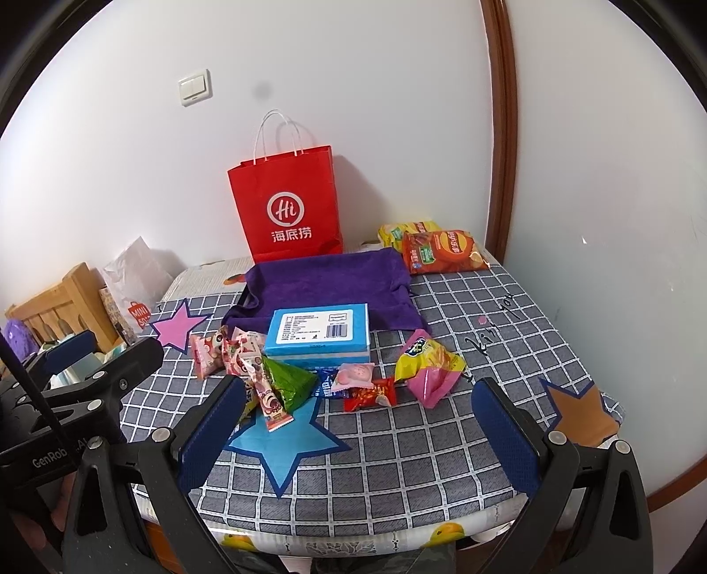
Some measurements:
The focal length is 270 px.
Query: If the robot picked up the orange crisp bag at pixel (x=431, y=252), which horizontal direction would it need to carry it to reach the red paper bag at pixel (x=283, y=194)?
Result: left
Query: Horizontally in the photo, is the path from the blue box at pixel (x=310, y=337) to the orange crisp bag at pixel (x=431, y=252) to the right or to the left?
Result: right
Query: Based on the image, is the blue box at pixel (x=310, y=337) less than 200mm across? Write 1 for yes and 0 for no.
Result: 1
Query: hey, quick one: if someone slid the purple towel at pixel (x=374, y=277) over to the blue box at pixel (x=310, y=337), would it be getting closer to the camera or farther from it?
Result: closer
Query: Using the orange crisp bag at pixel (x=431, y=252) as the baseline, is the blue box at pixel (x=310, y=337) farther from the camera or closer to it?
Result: closer
